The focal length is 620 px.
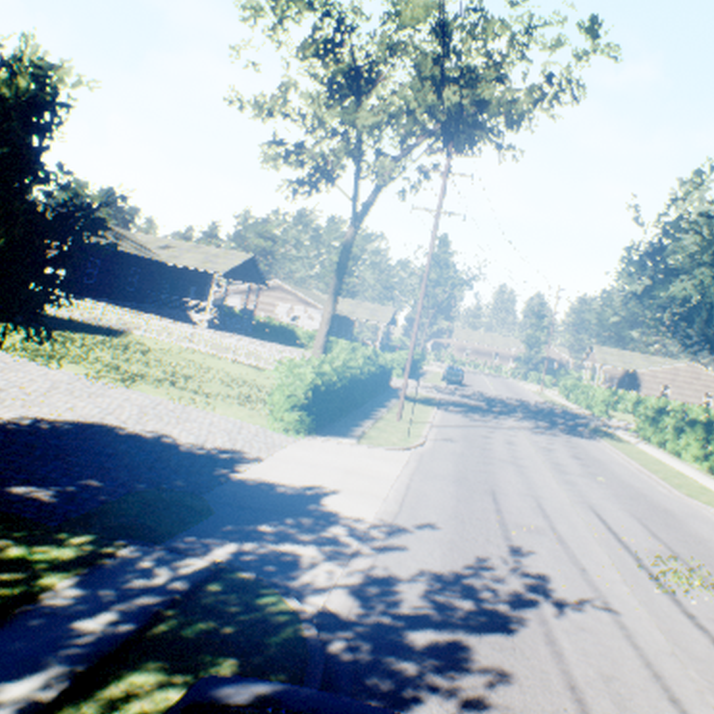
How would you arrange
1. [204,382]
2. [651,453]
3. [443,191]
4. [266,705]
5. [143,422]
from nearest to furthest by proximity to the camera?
1. [266,705]
2. [143,422]
3. [443,191]
4. [204,382]
5. [651,453]

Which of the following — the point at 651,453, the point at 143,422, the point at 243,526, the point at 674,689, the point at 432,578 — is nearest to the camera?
the point at 674,689

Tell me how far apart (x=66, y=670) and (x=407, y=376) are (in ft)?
65.0

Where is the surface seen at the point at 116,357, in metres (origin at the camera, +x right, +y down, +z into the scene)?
(-9.21, -0.16, 26.41)

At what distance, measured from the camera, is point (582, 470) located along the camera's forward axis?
2191 centimetres

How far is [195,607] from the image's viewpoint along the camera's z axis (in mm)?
7934

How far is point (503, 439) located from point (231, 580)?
19.3 meters

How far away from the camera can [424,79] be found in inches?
1027

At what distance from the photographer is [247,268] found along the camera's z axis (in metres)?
54.7

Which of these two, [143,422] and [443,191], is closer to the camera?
[143,422]

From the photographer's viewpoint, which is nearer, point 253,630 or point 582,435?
point 253,630

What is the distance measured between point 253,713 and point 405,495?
36.3 ft

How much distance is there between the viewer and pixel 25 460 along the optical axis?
1219cm

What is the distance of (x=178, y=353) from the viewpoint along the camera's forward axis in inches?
1253

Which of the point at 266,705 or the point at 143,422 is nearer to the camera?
the point at 266,705

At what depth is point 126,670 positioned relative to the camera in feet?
21.5

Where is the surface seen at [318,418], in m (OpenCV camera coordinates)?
(-1.06, 1.89, 20.46)

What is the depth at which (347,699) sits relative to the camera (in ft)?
14.7

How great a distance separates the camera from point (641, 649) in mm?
8410

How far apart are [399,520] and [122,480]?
5.16m

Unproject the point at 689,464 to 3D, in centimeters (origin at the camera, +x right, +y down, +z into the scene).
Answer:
(1626, 529, 2850)

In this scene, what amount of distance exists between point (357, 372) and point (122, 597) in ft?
62.2

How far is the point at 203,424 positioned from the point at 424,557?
9.19m
